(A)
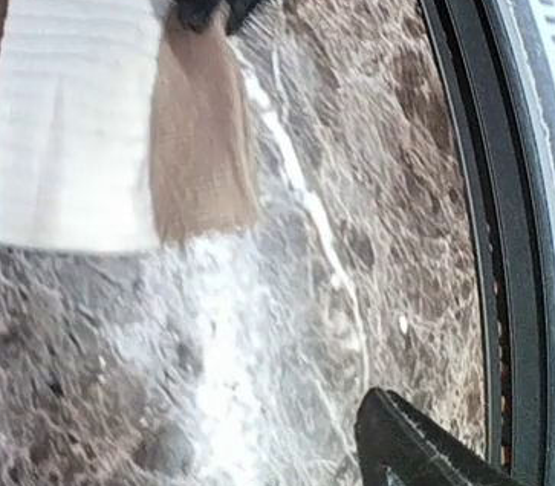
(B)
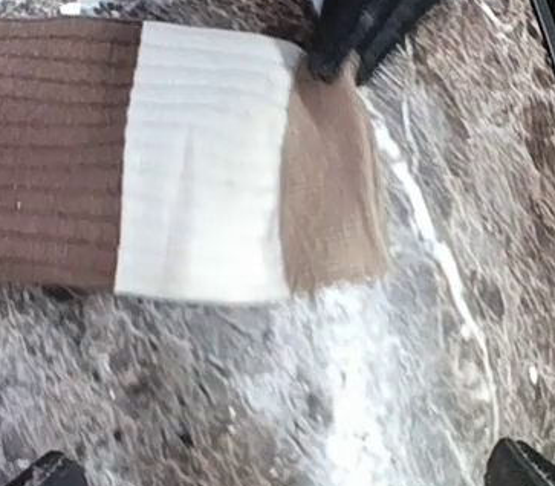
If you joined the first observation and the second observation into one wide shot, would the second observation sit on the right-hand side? No.
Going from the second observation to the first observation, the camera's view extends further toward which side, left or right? Right.
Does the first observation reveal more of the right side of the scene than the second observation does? Yes.
